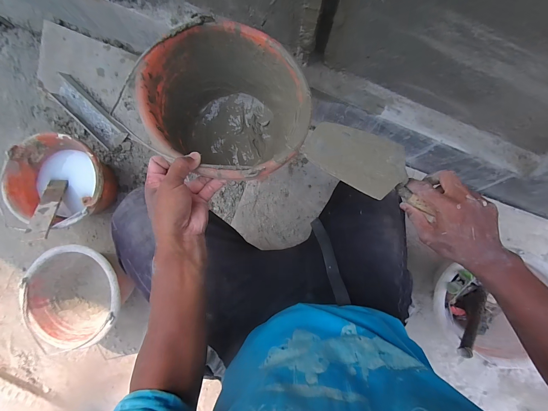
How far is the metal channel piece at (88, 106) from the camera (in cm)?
76.1
